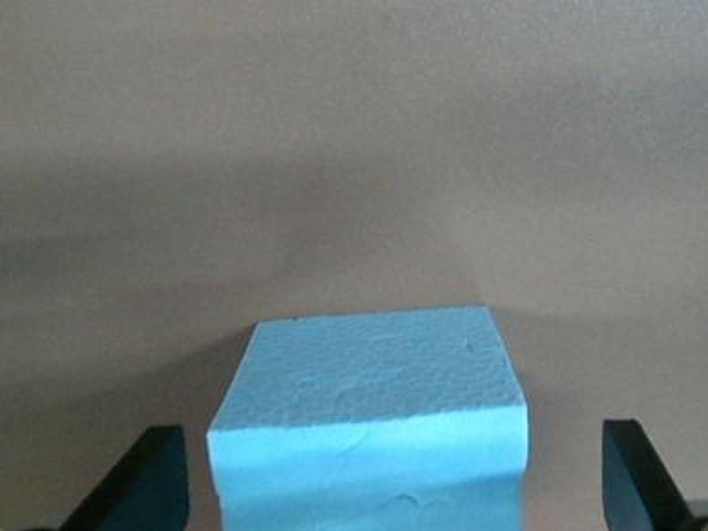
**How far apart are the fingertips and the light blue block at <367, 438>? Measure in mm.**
~36 millimeters.

